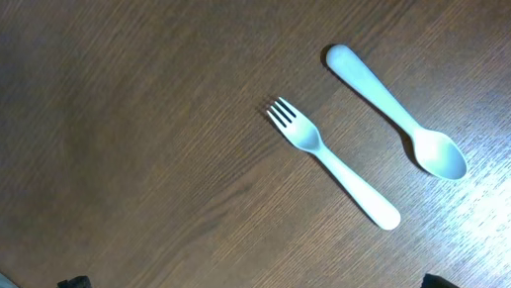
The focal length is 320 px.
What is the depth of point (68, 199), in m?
0.326
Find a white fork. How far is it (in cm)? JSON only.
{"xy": [298, 130], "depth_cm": 29.1}
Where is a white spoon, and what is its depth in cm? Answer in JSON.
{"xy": [440, 156], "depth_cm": 28.3}
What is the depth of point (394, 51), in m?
0.279
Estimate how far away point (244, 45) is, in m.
0.289
